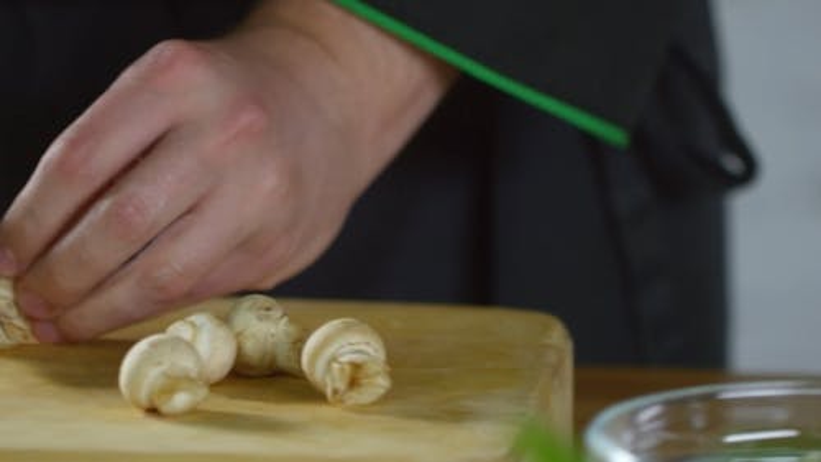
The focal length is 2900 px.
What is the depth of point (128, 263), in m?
1.075
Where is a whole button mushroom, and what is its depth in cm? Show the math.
Position in the image: (163, 375)
Edges: (122, 364), (207, 388)
Span in the image = sqrt((207 - 122)^2 + (388 - 364)^2) = 88 px
Actual span ≈ 3.0 cm
Distance = focal length * actual span / span in the image = 2900 * 3.0 / 88 = 98.9 cm
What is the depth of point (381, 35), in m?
1.190
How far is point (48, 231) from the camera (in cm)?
106.5
